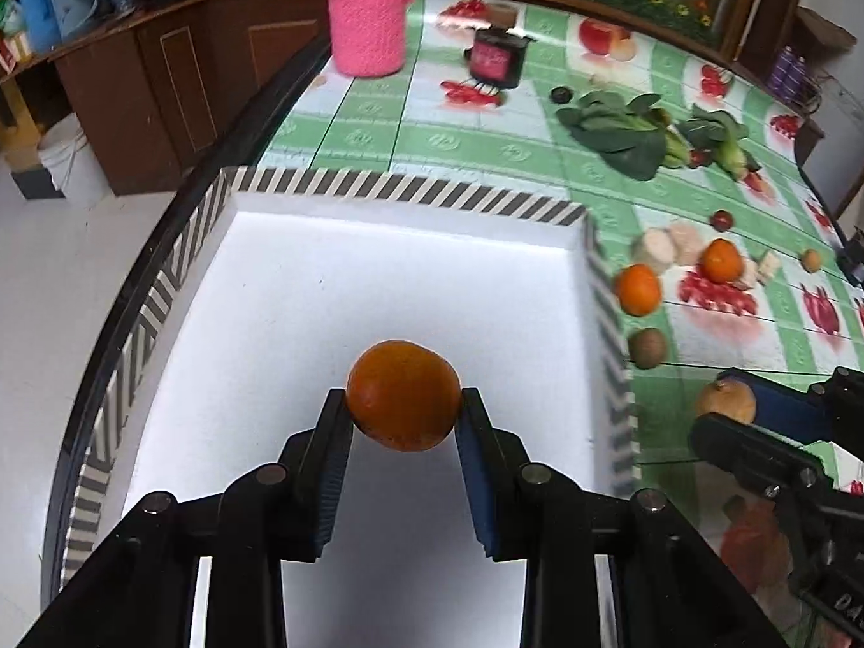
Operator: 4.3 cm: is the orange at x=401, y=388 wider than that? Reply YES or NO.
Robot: NO
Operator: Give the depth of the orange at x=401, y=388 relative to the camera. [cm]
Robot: 10.2
